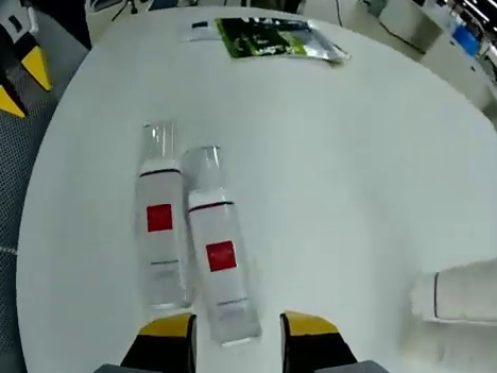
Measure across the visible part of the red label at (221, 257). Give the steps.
True size ≈ 1.5 cm
Edges: (218, 242), (224, 269)
Size in pixels = √((224 - 218)² + (269 - 242)²) = 28 px
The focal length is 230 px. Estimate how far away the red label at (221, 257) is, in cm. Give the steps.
Depth = focal length × true size / size in pixels = 230 × 1.5 / 28 = 12.3 cm
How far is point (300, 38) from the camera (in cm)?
22.0
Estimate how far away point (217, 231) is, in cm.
12.3
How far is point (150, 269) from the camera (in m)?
0.115
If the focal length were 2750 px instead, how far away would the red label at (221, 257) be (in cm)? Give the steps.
Depth = focal length × true size / size in pixels = 2750 × 1.5 / 28 = 147.3 cm
